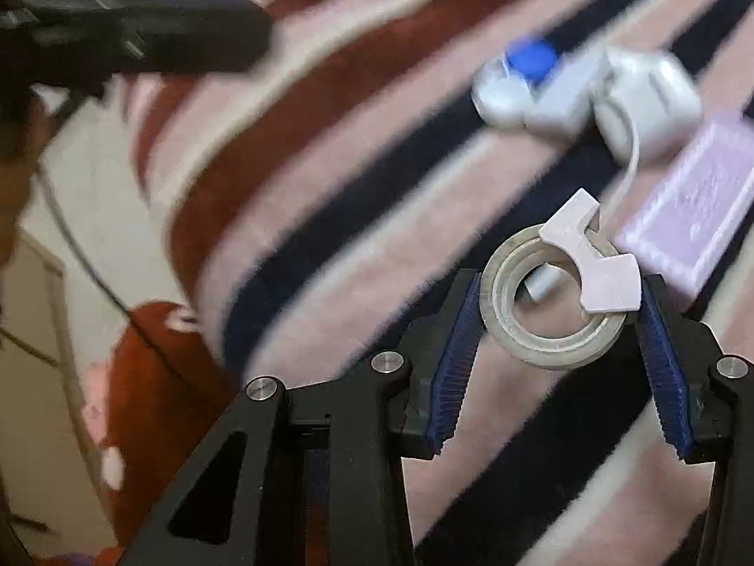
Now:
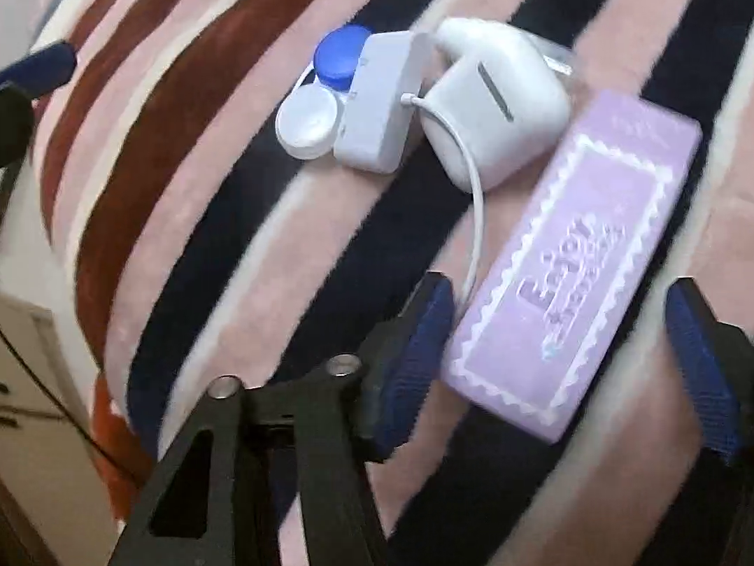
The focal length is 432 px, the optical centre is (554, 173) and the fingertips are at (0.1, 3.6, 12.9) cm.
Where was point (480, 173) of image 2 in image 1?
[640, 146]
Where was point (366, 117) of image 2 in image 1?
[559, 99]
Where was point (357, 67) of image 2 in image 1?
[547, 69]
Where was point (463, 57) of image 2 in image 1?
[633, 74]
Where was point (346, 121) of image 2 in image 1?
[537, 101]
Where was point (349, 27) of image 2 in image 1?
[537, 44]
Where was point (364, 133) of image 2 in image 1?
[556, 108]
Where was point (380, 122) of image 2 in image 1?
[567, 105]
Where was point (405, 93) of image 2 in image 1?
[591, 88]
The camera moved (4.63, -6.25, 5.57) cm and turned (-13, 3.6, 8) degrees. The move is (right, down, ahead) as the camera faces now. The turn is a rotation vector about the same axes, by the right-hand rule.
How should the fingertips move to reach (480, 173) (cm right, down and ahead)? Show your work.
Match in image 1: (640, 146)
Lens distortion: small
With the camera's turn undone = (640, 146) rotated by (13, -3.6, -8) degrees = (603, 35)
Parallax in y = 35 - 173 = -138 px
Pixels from centre = 35 - 173 = -138 px
Depth = (focal length × move down - pixels from centre × move ahead) / parallax = (432 × (-6.25) - (-138) × 5.57) / (-138) = (-2700 - (-768.66)) / (-138) = -1931.34 / (-138) = 14.0 cm
Right of the camera = (x - centre x) × depth / focal length = (480 - 554) × 14.0 / 432 = -2.4 cm
Down from the camera = (y - centre y) × depth / focal length = (173 - 173) × 14.0 / 432 = 0.0 cm
Offset = (right, down, depth) - fingertips = (-2.4, 0.0, 14.0) - (0.1, 3.6, 12.9) = (-2.5, -3.6, 1.1) cm
Would the fingertips close on that exact spot? no
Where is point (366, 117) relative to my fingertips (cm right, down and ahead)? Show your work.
Match in image 1: (559, 99)
Lens distortion: too large to triangulate
Depth by eye ≈ 14.4 cm
Right of the camera ≈ -6.7 cm
Down from the camera ≈ -2.0 cm
Offset = (right, down, depth) - fingertips = (-6.7, -2.0, 14.4) - (0.1, 3.6, 12.9) = (-6.8, -5.6, 1.5) cm
Would the fingertips close on that exact spot? no
